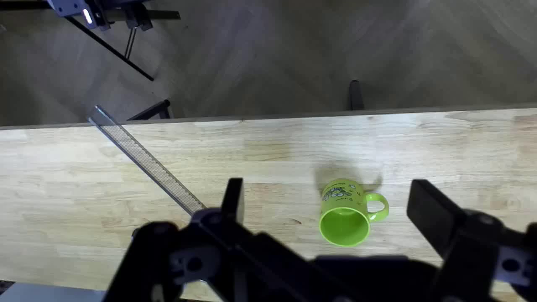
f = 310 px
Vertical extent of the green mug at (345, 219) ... 4 inches.
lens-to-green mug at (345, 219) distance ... 24 inches.
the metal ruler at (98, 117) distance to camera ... 26 inches.
